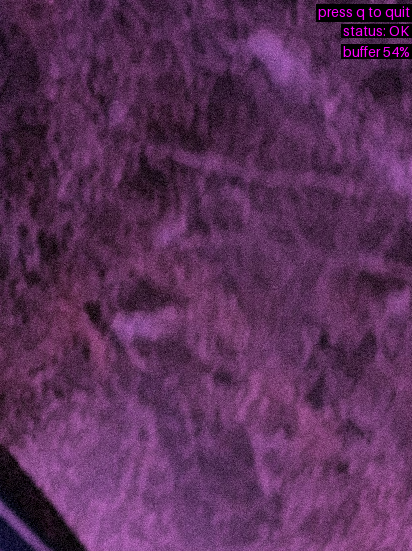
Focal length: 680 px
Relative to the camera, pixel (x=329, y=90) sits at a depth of 3 inches.
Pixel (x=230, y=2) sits 3 inches from the camera.
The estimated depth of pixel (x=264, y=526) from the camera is 4 inches.
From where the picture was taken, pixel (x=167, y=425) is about 4 inches away.
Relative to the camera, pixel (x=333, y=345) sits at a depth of 4 inches.
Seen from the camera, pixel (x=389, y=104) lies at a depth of 3 inches.
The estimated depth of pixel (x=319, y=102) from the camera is 3 inches.
